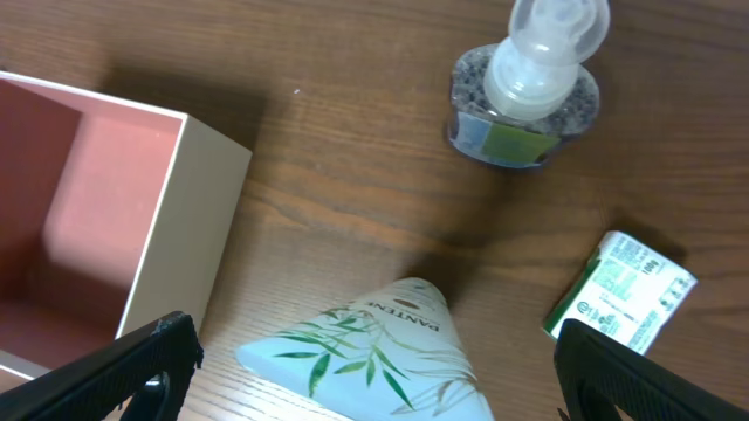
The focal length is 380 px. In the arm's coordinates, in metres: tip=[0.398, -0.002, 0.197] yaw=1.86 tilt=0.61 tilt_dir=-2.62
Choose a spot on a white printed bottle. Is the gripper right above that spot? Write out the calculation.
White printed bottle: pixel (372, 358)
Spot straight below the gripper: (393, 320)
Gap right in the image ≈ -0.004 m
Gap up in the image ≈ -0.008 m
Image right, in the arm's axes = (cos(yaw), sin(yaw)) = (cos(1.86), sin(1.86)) = (-0.285, 0.958)
Image up, in the arm's axes = (-sin(yaw), cos(yaw)) = (-0.958, -0.285)
Move = gap right × image right + gap up × image up = -0.004 × (-0.285, 0.958) + (-0.008) × (-0.958, -0.285) = (0.009, -0.002) m
New position = tip + move = (0.398, -0.002) + (0.009, -0.002) = (0.407, -0.004) m
Distance to move = √(0.009² + (-0.002)²) = 0.009 m
Lined up (within 0.02 m)? 0.009 < 0.02, so yes
